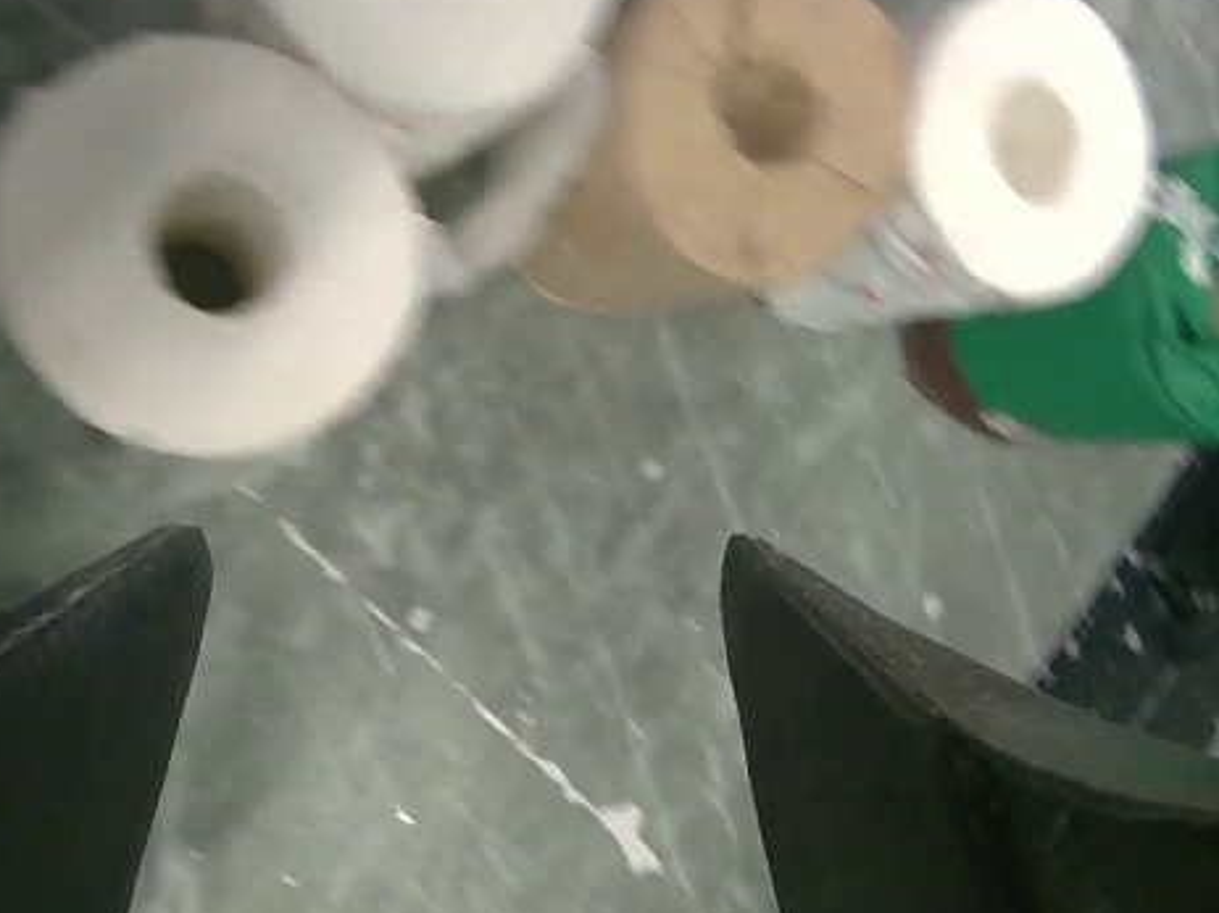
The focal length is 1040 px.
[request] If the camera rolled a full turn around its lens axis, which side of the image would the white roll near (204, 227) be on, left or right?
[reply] left
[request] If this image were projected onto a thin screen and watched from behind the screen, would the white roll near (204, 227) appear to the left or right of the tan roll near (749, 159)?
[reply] right
